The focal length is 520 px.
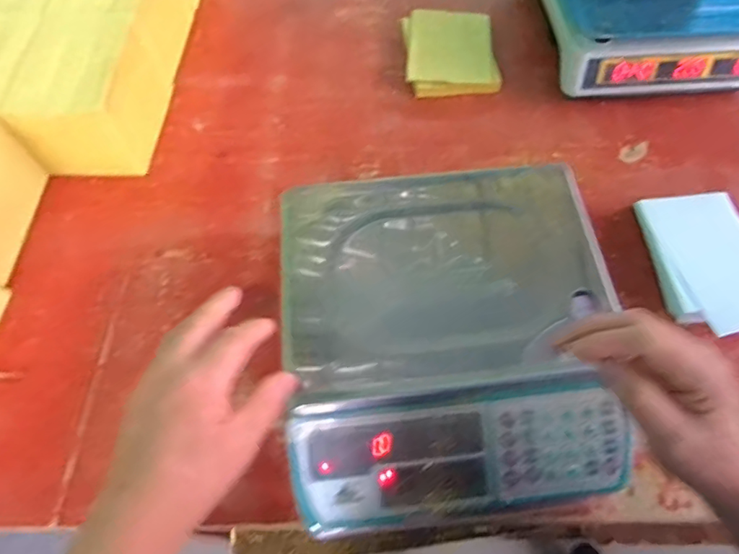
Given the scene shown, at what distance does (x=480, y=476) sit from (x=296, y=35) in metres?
0.662

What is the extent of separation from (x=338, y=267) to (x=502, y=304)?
0.155 meters

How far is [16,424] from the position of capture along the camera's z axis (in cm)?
53.7

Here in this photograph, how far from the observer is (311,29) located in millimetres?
792

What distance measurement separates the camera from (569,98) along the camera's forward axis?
0.688m

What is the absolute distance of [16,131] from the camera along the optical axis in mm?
601

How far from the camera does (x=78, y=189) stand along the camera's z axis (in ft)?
2.180

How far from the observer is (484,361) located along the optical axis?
1.484 feet

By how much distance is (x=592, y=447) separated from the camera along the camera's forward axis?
0.440m

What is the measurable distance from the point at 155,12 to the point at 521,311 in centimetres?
59.9

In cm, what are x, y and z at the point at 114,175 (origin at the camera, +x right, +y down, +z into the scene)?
(-31.7, -12.7, 68.0)

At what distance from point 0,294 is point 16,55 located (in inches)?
10.92

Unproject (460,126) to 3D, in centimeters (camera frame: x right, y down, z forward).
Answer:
(12.2, -20.1, 69.1)

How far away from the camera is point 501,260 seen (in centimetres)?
47.1

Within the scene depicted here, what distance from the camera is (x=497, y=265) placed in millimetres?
471

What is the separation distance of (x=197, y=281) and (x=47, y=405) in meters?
0.185

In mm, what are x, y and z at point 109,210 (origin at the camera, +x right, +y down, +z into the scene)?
(-310, -80, 652)

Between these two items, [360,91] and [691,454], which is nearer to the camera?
[691,454]

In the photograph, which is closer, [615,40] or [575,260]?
[575,260]

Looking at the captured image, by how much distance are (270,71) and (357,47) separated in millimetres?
134

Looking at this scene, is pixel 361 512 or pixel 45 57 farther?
pixel 45 57

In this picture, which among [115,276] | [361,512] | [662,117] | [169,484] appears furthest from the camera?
[662,117]

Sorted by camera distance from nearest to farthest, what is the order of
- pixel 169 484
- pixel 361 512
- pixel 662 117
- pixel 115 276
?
pixel 169 484, pixel 361 512, pixel 115 276, pixel 662 117
